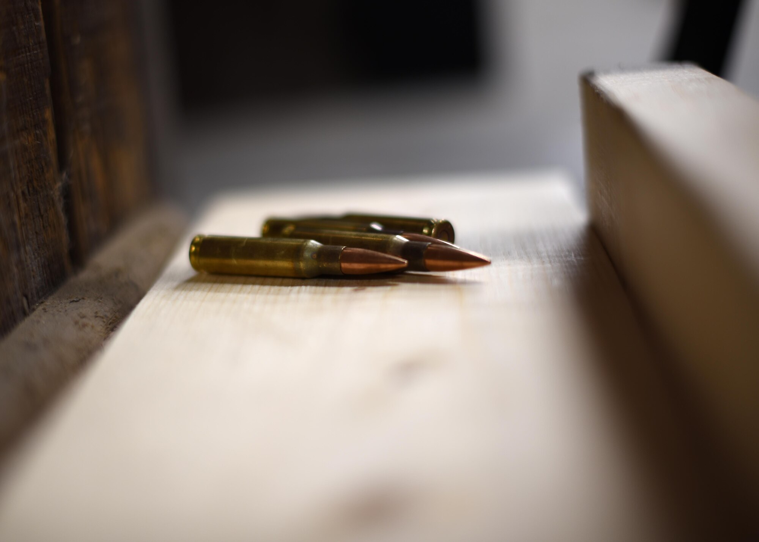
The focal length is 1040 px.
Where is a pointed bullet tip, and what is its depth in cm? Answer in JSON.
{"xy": [451, 259], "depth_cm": 30.9}
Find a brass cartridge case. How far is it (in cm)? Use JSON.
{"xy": [366, 242], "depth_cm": 32.4}
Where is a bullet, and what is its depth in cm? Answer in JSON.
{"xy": [285, 256], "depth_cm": 31.7}
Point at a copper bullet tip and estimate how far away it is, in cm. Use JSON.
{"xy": [368, 262], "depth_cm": 31.1}
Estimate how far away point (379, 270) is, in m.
0.31
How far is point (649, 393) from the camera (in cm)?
25.4
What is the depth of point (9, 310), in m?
0.30
